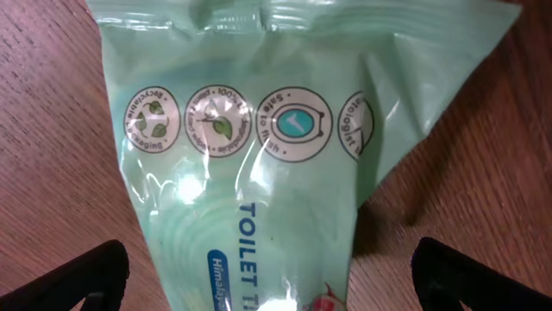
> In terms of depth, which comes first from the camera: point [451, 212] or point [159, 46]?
point [159, 46]
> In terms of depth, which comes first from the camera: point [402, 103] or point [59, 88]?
point [402, 103]
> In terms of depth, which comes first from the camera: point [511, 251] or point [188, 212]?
point [188, 212]
